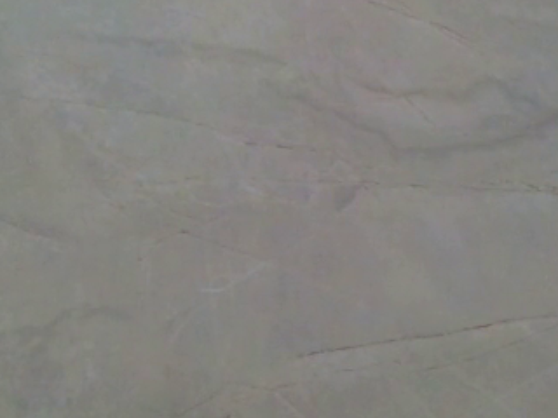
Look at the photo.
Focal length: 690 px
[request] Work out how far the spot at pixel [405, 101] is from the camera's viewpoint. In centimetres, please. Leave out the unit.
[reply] 22.3
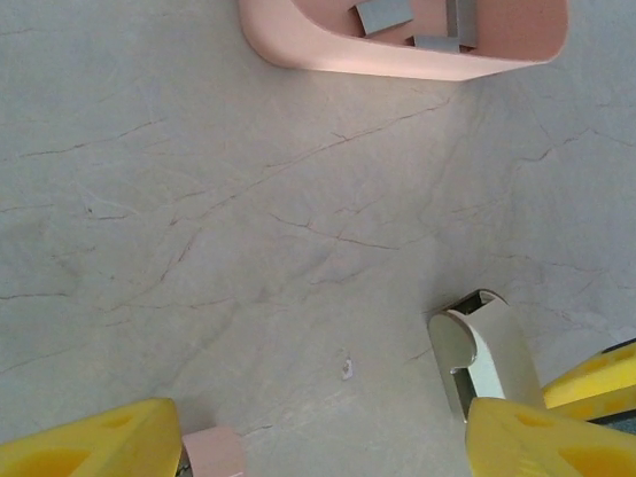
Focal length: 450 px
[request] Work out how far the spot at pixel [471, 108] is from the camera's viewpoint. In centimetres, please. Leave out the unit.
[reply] 21.6
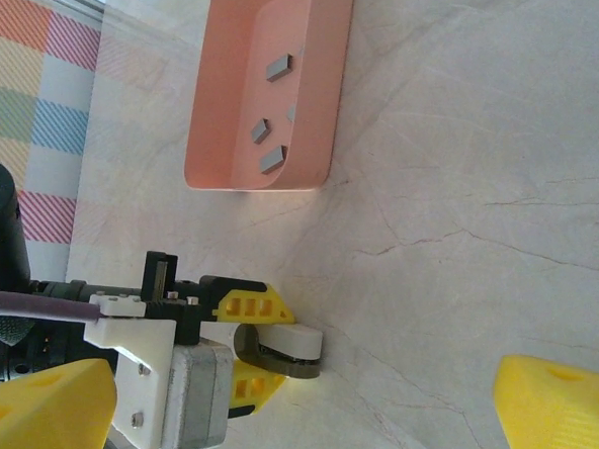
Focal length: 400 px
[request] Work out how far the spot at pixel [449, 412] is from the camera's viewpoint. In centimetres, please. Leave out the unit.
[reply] 18.8
